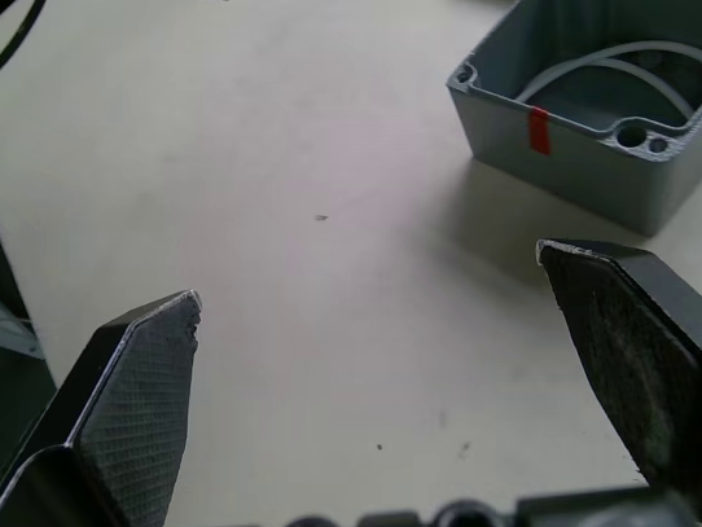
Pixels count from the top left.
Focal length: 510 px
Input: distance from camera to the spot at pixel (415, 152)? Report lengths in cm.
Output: about 23.4 centimetres
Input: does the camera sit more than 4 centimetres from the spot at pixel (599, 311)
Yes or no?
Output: yes
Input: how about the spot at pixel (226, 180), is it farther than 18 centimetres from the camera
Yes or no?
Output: yes
